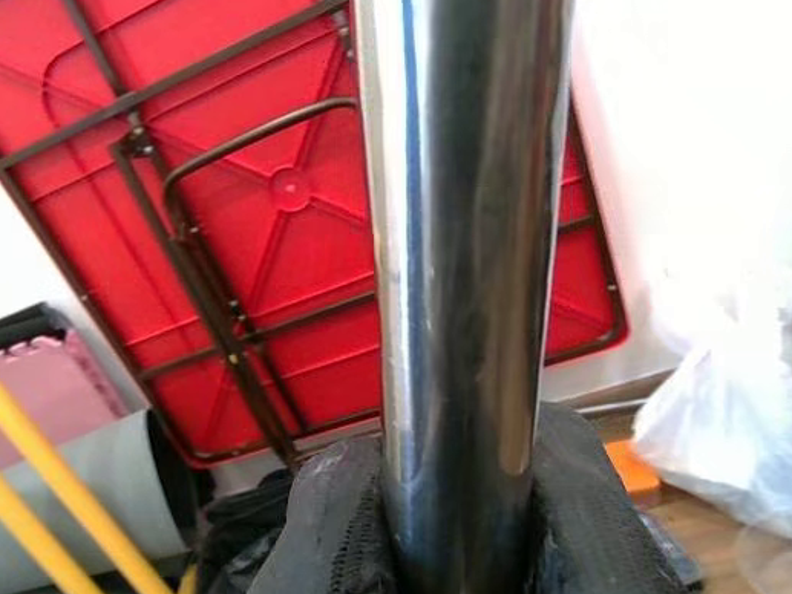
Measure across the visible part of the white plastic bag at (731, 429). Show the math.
True span ≈ 34.5 cm
Opposite edges: (707, 283), (747, 520)
Span in the image = √((747 - 707)² + (520 - 283)²) = 240 px
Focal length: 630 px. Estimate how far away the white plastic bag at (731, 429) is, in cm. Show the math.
Distance from the camera = focal length · true span / span in the image = 630 · 34.5 / 240 = 90.6 cm
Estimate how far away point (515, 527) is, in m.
0.068
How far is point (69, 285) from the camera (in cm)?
106.4
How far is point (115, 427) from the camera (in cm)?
109.8
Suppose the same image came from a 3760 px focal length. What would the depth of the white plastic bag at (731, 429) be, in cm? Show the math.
Distance from the camera = focal length · true span / span in the image = 3760 · 34.5 / 240 = 540.5 cm
